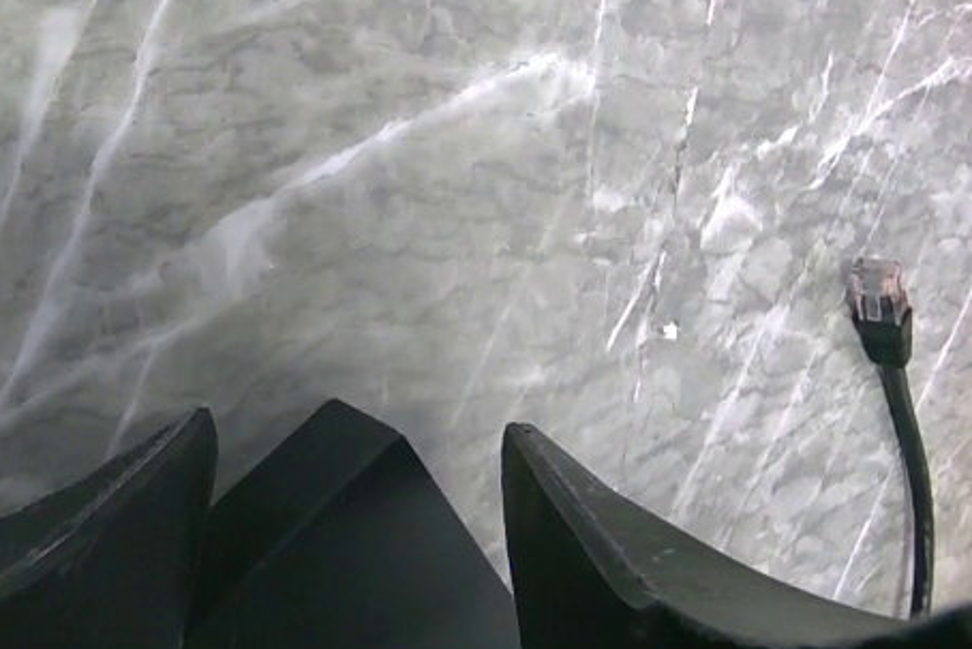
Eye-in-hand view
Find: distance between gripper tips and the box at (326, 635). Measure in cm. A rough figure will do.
4 cm.

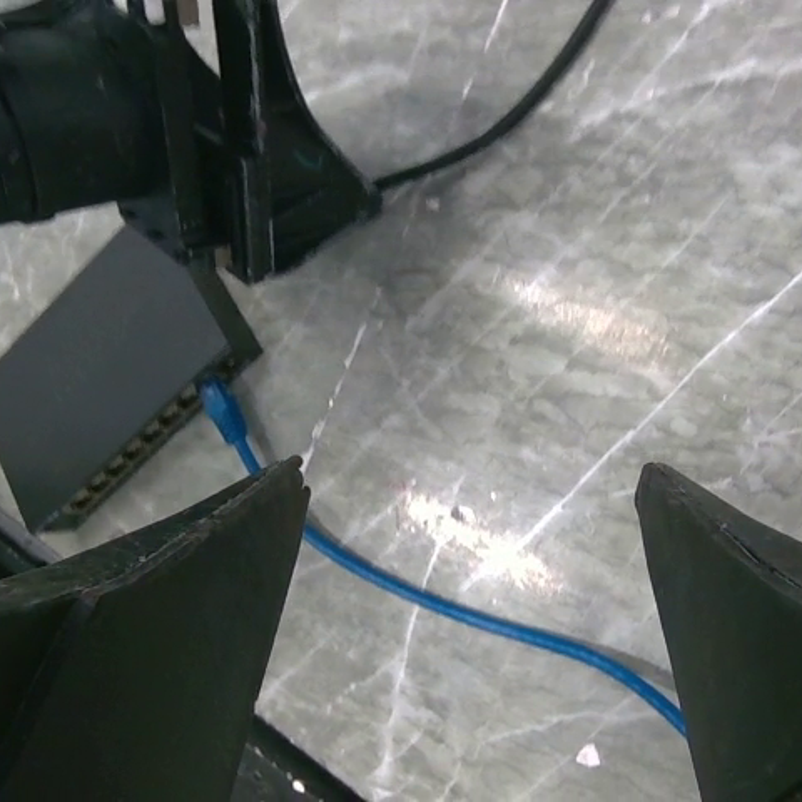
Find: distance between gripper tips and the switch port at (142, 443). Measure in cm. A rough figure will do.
26 cm.

